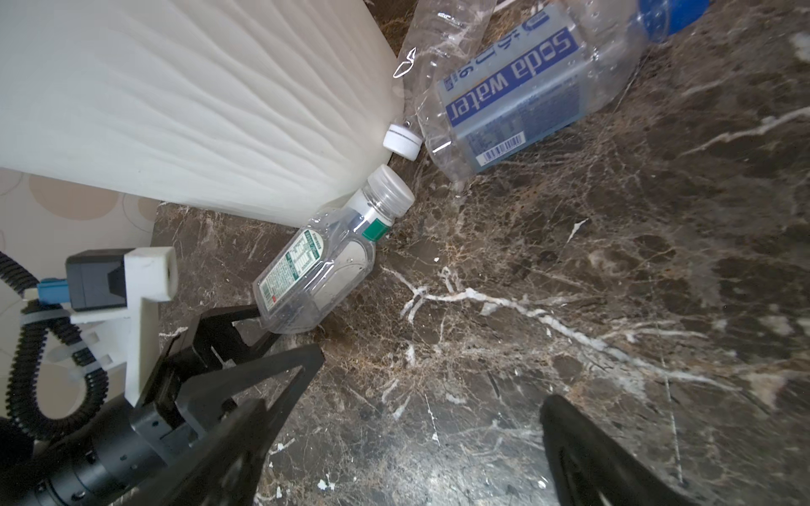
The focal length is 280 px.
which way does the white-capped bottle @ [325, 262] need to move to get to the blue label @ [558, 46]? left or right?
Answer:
right
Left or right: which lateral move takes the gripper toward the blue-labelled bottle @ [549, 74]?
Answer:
right
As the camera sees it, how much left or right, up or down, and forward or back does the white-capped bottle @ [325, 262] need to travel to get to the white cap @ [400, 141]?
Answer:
right 2.3 inches; up 3.7 inches; forward 0.8 inches
